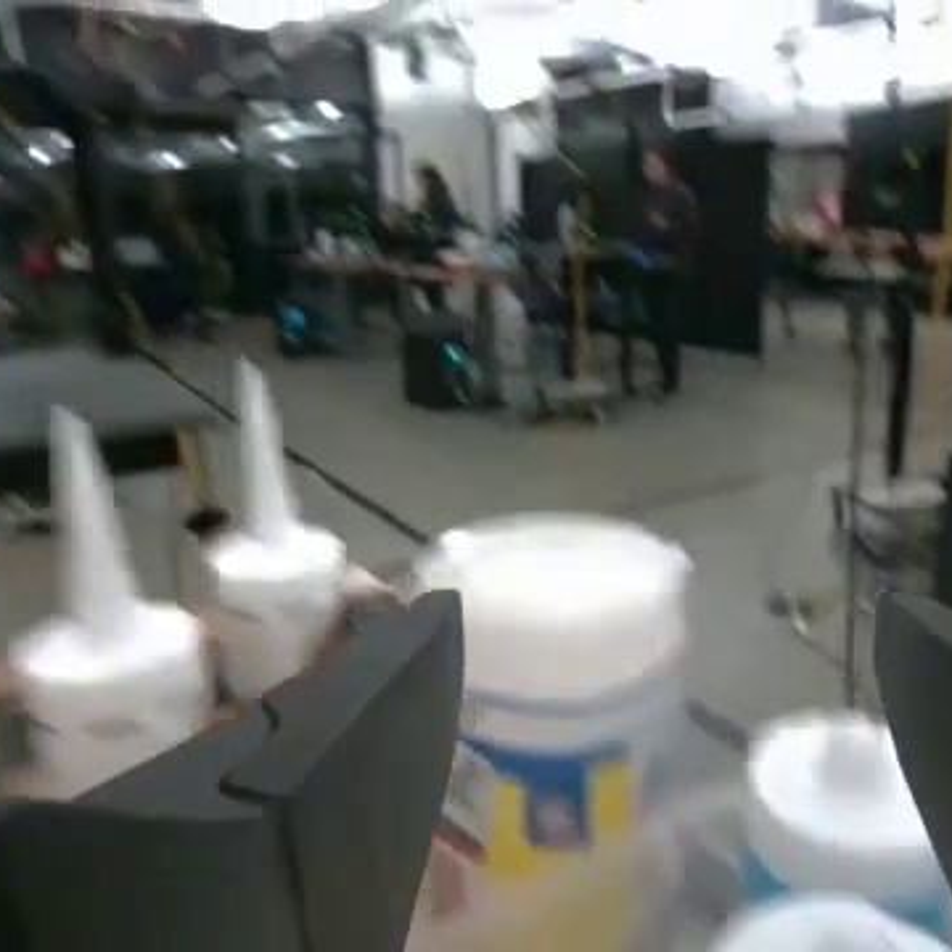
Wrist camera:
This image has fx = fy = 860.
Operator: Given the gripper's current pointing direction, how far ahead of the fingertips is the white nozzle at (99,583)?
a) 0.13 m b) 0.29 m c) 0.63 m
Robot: a
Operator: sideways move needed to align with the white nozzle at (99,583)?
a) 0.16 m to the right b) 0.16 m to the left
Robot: b
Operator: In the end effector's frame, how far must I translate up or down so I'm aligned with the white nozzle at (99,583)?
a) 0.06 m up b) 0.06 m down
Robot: b
